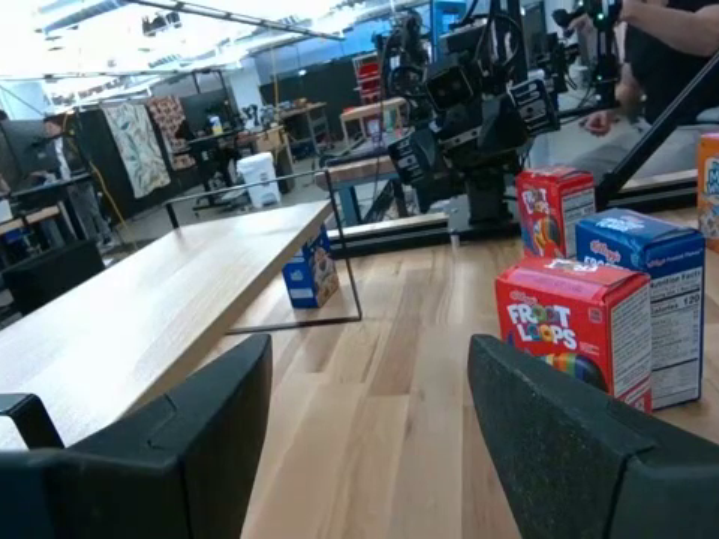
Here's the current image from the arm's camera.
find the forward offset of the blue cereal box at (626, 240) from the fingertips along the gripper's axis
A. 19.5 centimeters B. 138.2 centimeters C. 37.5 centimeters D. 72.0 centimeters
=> A
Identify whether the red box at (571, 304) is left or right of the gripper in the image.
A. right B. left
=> A
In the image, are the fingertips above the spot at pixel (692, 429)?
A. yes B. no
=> A
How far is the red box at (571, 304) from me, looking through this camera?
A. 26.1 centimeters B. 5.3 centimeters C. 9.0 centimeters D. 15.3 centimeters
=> A
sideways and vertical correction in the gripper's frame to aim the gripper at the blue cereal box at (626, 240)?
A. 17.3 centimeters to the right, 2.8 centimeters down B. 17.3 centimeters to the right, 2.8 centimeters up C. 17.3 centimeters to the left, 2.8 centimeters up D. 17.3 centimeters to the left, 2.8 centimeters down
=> A
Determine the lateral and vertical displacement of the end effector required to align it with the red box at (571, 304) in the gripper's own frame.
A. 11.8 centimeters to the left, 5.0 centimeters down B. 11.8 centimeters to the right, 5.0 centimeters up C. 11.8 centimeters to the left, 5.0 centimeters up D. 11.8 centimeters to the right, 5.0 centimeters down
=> D
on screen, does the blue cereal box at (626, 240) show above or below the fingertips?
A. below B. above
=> B
